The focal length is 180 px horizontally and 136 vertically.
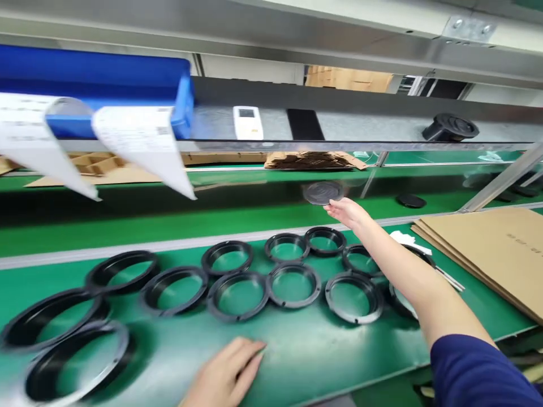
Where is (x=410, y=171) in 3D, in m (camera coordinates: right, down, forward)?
(1.128, -0.350, 1.313)

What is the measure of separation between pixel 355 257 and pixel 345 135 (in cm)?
43.9

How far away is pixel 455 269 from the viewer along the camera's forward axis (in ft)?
1.44

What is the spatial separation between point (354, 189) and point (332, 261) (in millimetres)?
1350

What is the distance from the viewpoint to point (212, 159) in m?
1.09

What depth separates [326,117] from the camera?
0.45 m

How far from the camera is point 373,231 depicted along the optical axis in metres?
0.36

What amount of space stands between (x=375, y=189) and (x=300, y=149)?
1269mm

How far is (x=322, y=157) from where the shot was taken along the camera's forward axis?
3.316 feet

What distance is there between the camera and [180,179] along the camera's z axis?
0.33 metres

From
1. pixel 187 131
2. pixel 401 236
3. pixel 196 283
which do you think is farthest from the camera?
pixel 401 236

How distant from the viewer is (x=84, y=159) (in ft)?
3.54

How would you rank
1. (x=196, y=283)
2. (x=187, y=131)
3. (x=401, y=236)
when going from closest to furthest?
1. (x=187, y=131)
2. (x=196, y=283)
3. (x=401, y=236)

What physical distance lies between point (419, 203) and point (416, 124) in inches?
18.02

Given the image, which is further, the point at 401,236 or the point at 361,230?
the point at 401,236

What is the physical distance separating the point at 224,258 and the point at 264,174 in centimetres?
87.2

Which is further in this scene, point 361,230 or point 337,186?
point 337,186

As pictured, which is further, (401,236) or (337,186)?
(401,236)

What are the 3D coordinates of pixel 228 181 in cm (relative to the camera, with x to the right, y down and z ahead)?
(-28.4, -20.0, 127.8)

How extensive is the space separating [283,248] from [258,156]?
830mm

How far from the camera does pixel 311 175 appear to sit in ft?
4.05

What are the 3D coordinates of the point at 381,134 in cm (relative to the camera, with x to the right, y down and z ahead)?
(28.3, -23.6, 42.4)

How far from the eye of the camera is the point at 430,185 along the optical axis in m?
1.61
